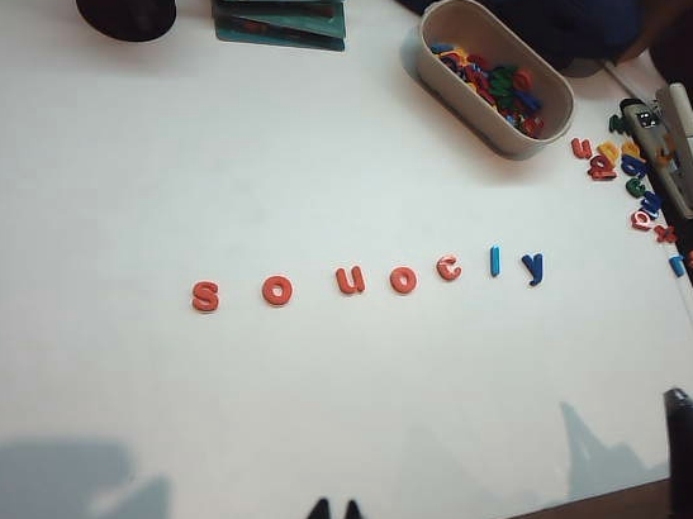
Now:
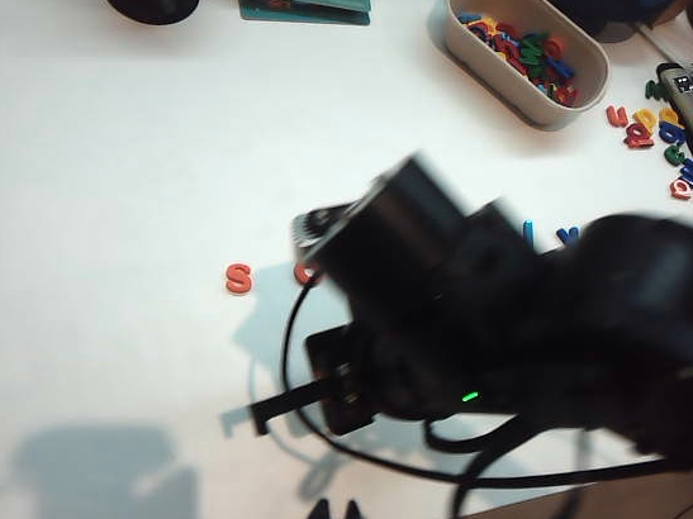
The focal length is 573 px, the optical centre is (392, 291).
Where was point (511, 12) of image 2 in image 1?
[481, 44]
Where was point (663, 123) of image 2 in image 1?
[625, 156]
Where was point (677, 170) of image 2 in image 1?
[638, 201]
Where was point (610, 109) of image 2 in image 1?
[574, 141]
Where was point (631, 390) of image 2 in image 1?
moved
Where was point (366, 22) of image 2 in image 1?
[341, 48]
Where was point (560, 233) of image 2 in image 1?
[525, 259]
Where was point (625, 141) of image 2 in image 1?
[589, 172]
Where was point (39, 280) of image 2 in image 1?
[2, 294]
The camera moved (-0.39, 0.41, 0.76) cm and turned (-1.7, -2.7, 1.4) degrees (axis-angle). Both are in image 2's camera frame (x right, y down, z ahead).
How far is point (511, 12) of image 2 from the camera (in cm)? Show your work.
In image 1: (481, 44)
Lens distortion: small
Corrected for the turn = (481, 44) rotated by (1.7, 2.7, -1.4) degrees = (504, 19)
Shift in x = 504 - 511 = -7 px, too small to triangulate
Depth by eye ≈ 63.2 cm
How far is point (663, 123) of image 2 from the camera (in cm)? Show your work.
In image 1: (625, 156)
Lens distortion: small
Corrected for the turn = (625, 156) rotated by (1.7, 2.7, -1.4) degrees = (655, 129)
Shift in x = 655 - 663 = -8 px, too small to triangulate
Depth by eye ≈ 67.0 cm
